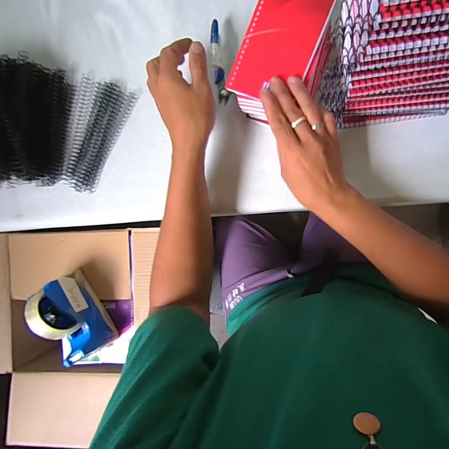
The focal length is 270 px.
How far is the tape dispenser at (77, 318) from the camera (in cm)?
50.3
